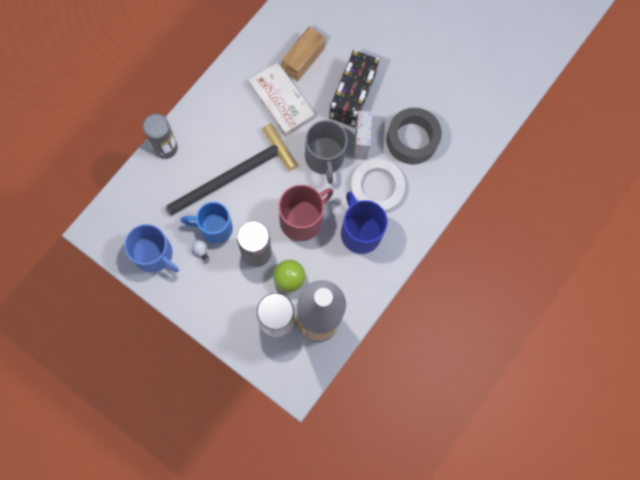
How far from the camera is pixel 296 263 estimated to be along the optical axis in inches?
62.12

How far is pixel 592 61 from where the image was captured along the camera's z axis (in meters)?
2.609

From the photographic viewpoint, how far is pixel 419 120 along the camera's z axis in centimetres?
168.8

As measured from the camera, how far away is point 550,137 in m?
2.538

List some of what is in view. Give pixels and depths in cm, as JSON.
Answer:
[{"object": "bottle", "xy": [320, 310], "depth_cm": 132.8}, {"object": "can", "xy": [275, 314], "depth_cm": 149.4}]

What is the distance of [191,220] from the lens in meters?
1.572

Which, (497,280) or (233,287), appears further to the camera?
(497,280)

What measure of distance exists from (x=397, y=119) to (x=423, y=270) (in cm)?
84.7

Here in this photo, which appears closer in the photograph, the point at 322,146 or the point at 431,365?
the point at 322,146

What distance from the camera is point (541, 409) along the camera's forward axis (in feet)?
7.641

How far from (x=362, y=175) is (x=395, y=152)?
0.088m

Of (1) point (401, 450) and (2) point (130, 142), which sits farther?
(2) point (130, 142)

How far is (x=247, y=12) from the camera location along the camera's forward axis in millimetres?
2607

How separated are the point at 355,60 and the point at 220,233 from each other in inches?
18.72

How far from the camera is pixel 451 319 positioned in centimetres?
238.4

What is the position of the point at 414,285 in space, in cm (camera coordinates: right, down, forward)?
(29.4, 14.2, 240.6)

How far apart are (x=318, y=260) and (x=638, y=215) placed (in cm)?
133.9

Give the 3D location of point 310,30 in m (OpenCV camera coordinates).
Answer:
(-0.021, -0.461, 1.698)
